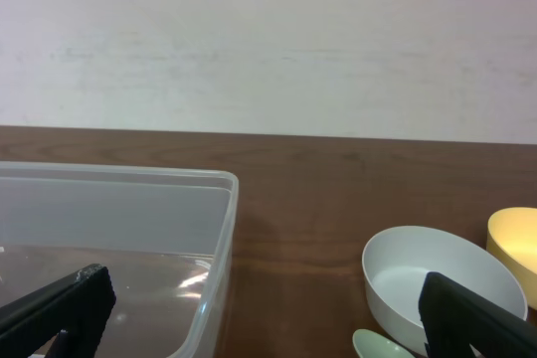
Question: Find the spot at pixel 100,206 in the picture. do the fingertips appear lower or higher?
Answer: lower

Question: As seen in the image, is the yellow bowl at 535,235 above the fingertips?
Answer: yes

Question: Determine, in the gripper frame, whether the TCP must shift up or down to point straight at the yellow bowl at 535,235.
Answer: down

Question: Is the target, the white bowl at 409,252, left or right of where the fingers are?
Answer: right

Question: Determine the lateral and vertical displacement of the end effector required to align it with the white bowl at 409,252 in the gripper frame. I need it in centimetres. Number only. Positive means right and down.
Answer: [14, 13]

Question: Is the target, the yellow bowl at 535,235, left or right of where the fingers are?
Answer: right

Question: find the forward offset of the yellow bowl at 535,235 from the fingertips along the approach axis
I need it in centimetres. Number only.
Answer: 21

